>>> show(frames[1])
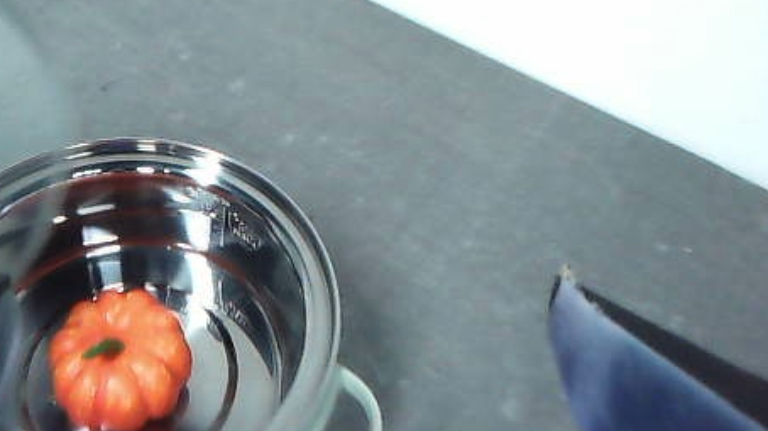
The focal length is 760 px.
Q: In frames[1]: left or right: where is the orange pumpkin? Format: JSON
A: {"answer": "left"}
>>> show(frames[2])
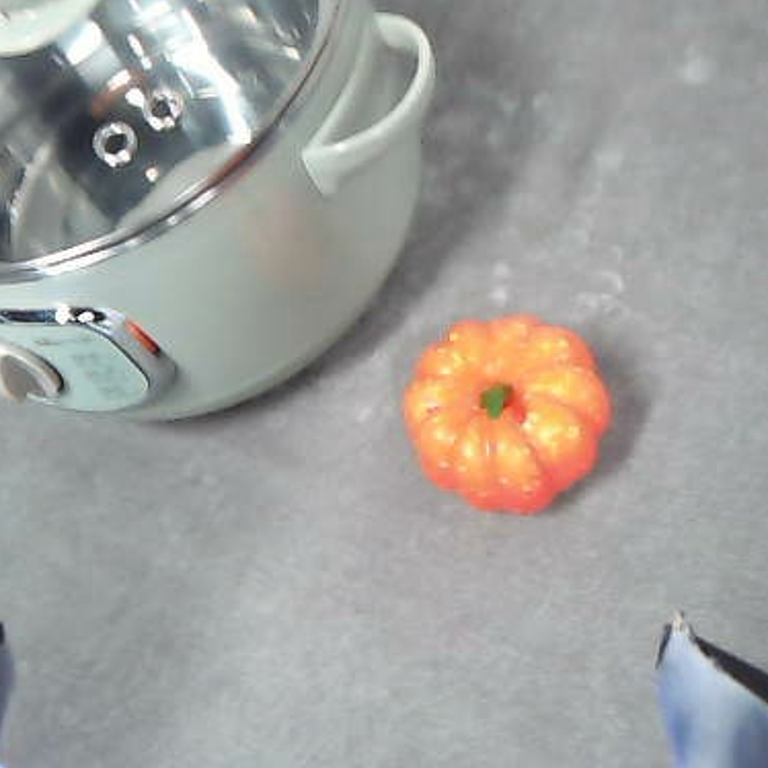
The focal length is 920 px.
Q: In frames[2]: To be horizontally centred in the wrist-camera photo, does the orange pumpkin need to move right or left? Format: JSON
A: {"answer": "left"}
